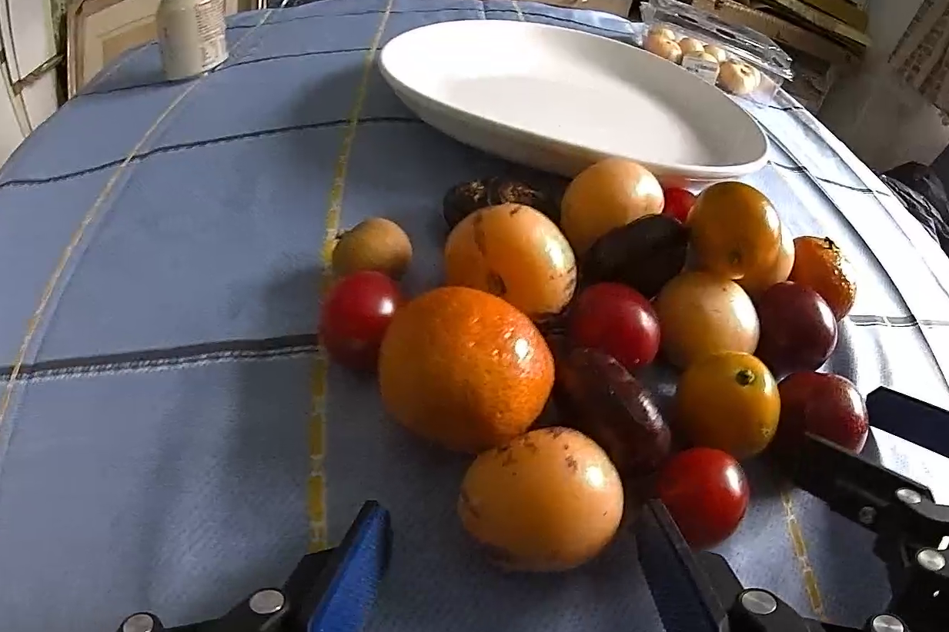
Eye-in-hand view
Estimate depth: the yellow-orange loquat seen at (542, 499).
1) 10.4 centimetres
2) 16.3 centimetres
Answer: 1)
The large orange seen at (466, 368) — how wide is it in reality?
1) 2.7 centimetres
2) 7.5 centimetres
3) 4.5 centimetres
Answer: 3)
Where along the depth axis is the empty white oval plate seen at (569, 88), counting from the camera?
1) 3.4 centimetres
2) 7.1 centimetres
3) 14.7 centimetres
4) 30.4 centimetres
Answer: 4)
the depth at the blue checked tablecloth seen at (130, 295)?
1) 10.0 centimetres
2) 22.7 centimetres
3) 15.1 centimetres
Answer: 3)
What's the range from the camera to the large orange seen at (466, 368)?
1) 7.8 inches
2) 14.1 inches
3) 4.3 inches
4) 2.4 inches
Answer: 3)
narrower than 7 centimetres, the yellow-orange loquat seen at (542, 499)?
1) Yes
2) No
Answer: 1)
